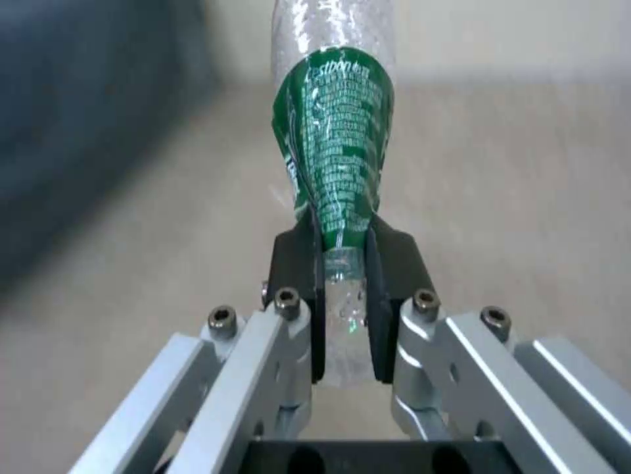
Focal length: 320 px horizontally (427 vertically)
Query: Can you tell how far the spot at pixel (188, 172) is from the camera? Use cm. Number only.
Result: 71.9
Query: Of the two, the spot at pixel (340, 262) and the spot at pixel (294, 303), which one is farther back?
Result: spot at pixel (340, 262)
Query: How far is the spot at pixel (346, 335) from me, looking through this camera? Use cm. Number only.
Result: 11.7
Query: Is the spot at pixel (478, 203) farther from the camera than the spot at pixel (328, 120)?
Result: Yes
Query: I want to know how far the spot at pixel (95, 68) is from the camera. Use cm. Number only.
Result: 56.2
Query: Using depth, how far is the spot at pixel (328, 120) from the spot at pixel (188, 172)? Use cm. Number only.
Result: 67.5
